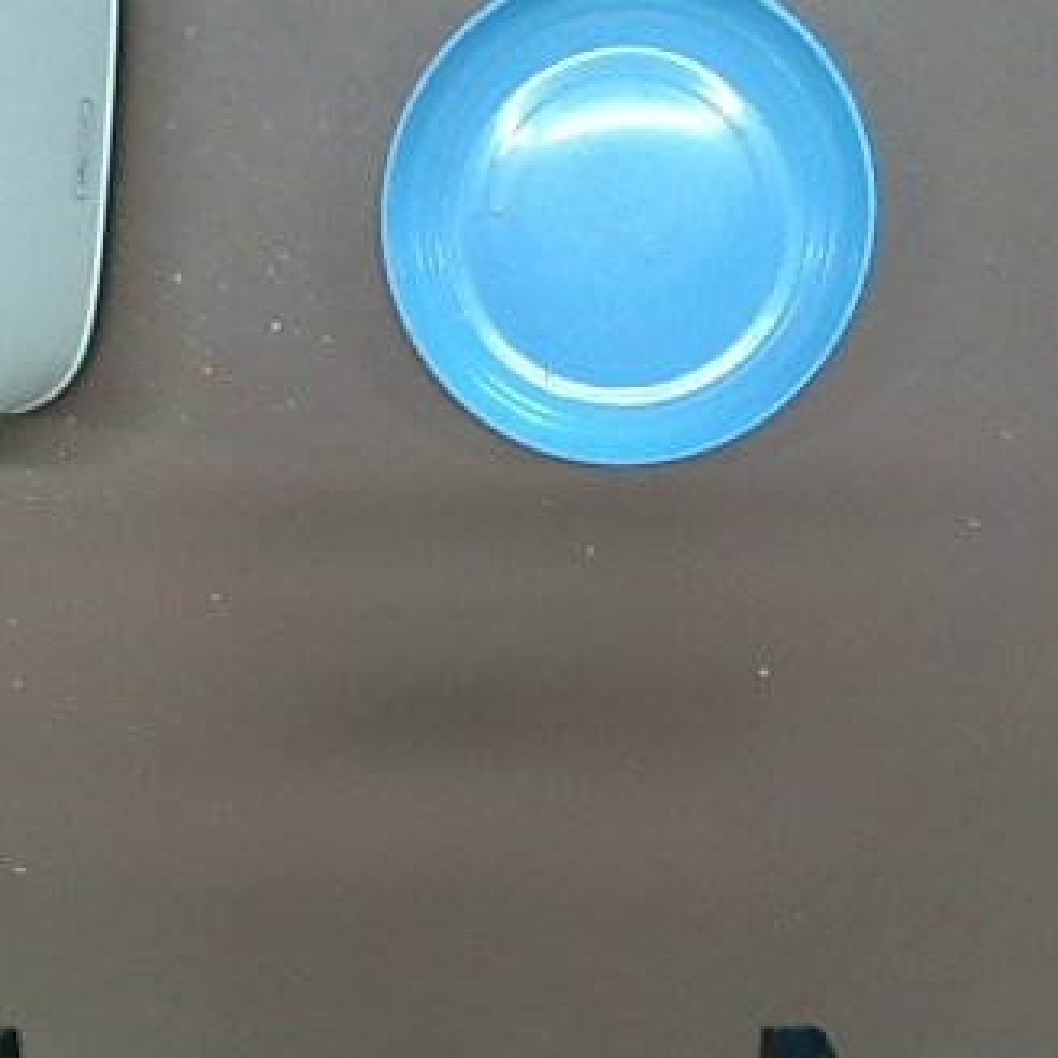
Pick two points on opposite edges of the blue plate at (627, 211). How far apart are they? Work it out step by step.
Real span ≈ 19.8 cm
Edges: (382, 211), (875, 211)
Span in the image = 875 - 382 = 493 px
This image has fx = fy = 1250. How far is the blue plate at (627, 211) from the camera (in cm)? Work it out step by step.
Depth = focal length * real span / span in the image = 1250 * 19.8 / 493 = 50.2 cm
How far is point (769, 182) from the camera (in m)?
0.511
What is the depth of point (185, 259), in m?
0.539
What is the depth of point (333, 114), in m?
0.519
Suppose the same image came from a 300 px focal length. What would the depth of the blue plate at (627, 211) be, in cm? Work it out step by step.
Depth = focal length * real span / span in the image = 300 * 19.8 / 493 = 12.0 cm
